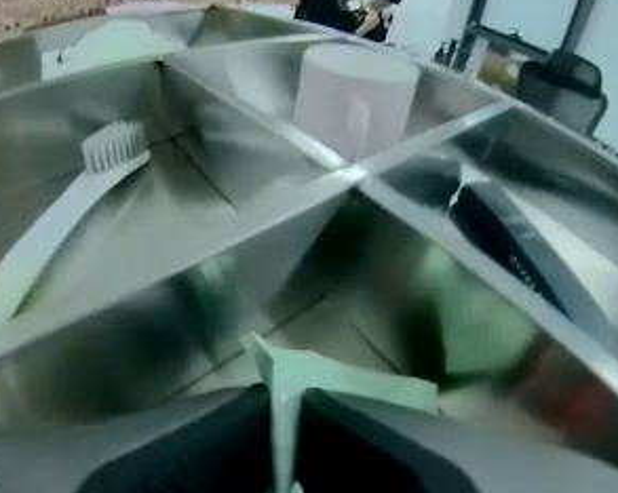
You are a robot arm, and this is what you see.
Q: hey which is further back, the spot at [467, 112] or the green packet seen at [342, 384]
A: the spot at [467, 112]
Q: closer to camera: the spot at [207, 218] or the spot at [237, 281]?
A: the spot at [237, 281]
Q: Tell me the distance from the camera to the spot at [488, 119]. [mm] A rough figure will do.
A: 209 millimetres
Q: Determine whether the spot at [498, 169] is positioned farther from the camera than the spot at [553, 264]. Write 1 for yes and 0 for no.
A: 1
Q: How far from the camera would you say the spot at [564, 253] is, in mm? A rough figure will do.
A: 235 millimetres
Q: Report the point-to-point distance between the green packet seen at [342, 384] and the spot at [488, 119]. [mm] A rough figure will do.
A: 211 millimetres
